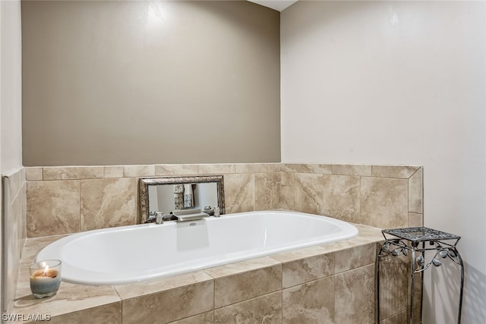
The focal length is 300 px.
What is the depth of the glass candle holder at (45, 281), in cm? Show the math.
Opposite edges: (46, 260), (46, 298)
Actual size: about 12.7 cm
Size in the image = 298 - 260 = 38 px
Distance = focal length * actual size / size in the image = 300 * 12.7 / 38 = 100.3 cm
